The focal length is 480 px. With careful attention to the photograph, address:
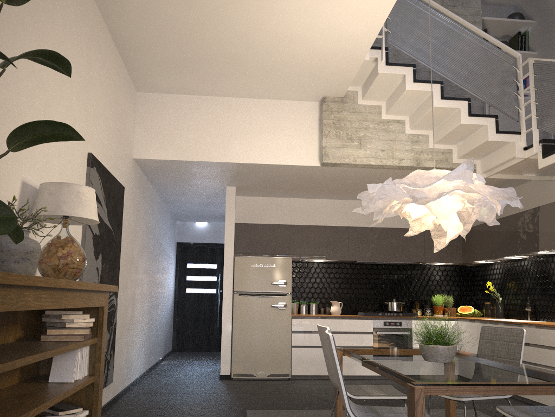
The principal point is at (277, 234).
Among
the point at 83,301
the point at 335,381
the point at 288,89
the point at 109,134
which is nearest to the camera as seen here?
the point at 83,301

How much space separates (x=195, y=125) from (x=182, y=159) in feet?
1.51

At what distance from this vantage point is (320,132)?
19.5ft

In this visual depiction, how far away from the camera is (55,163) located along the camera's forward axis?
325 centimetres

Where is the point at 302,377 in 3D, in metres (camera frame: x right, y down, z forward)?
(0.36, 2.02, 6.80)

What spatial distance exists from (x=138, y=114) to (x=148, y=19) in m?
1.63

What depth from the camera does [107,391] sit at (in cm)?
480

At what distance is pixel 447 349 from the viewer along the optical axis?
120 inches

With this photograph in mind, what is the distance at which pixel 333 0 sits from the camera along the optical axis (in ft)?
13.0

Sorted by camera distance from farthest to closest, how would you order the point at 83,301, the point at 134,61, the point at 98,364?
1. the point at 134,61
2. the point at 98,364
3. the point at 83,301

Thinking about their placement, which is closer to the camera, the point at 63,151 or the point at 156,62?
the point at 63,151

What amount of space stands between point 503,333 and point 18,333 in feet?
10.9

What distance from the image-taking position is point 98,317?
9.85ft

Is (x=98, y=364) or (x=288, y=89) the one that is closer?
(x=98, y=364)

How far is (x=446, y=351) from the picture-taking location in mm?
3058

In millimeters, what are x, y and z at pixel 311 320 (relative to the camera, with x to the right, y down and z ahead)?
(494, 1219, 6884)

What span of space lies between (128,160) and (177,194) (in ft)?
7.10

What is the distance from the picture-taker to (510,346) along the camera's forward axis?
356 cm

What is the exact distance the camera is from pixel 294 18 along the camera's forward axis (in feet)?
13.9

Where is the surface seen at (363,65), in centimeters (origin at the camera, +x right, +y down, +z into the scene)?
(95, -187, 532)

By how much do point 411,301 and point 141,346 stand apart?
4.16 m

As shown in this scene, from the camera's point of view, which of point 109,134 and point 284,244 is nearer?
point 109,134

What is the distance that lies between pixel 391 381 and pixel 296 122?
3.75 m
